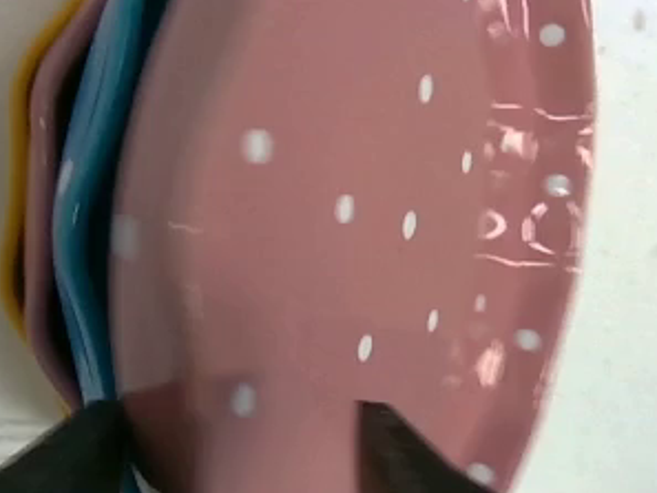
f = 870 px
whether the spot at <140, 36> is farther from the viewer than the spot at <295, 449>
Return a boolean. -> false
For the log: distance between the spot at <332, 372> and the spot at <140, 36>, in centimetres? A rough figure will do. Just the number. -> 8
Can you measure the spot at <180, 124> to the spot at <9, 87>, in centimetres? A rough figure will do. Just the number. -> 9
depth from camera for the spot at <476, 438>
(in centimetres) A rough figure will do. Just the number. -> 24
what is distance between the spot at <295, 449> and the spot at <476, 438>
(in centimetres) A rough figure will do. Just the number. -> 8
